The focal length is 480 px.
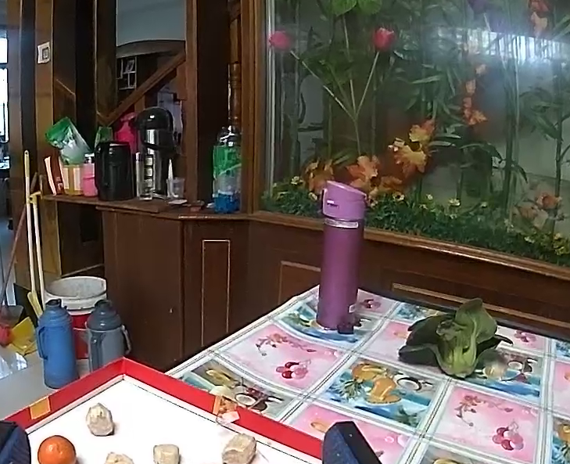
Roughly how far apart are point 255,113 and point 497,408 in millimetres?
1328

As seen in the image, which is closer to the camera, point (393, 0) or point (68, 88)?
point (393, 0)

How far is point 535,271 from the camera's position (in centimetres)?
128.2

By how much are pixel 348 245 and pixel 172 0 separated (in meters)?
5.25

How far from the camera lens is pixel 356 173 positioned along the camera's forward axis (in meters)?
1.55

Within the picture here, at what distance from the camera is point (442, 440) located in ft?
1.50

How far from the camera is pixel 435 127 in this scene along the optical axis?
144.4 cm

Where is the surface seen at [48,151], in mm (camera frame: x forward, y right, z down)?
(1967, -1044, -391)

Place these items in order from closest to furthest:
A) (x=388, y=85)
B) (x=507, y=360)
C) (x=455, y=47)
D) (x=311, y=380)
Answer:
(x=311, y=380)
(x=507, y=360)
(x=455, y=47)
(x=388, y=85)

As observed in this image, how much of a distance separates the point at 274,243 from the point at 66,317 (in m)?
0.85

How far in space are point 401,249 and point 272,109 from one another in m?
0.66

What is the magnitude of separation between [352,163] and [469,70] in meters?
0.50

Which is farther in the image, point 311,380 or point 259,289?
point 259,289

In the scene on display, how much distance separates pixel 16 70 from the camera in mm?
2024

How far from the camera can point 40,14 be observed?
188.0 centimetres

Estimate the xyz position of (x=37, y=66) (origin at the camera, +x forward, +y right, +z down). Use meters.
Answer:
(1.947, -1.103, -0.818)

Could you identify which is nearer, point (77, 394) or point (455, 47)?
point (77, 394)

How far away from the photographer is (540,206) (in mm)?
1357

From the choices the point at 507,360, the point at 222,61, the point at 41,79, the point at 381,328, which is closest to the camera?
the point at 507,360

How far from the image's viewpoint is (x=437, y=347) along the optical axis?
605mm

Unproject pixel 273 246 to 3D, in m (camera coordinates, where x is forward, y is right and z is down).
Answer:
(1.672, -0.041, 0.048)

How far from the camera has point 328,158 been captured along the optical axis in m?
1.63

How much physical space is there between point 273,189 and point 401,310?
0.99 metres
